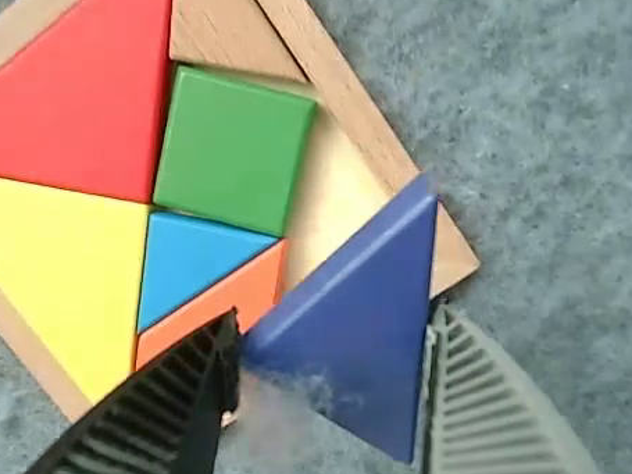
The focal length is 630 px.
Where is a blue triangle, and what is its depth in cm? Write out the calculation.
Location: (359, 300)
Endpoints: (276, 304), (427, 320)
Span in pixels = sqrt((427 - 276)^2 + (320 - 304)^2) = 152 px
Physical span: about 2.9 cm
Depth = focal length * physical span / span in pixels = 630 * 2.9 / 152 = 12.0 cm
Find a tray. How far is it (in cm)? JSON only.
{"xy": [303, 29], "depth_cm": 15.1}
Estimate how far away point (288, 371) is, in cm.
12.1
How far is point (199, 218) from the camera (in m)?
0.16
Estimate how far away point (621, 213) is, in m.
0.16
